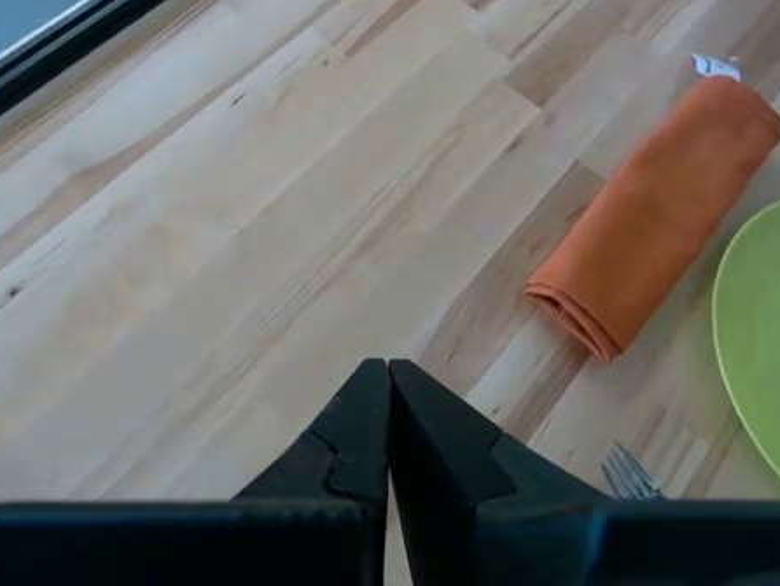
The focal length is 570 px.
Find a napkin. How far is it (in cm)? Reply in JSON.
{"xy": [604, 282], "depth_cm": 35.6}
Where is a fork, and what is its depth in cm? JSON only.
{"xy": [633, 485], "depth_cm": 33.9}
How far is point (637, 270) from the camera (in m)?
0.364
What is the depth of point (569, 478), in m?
0.062
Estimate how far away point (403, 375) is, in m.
0.097
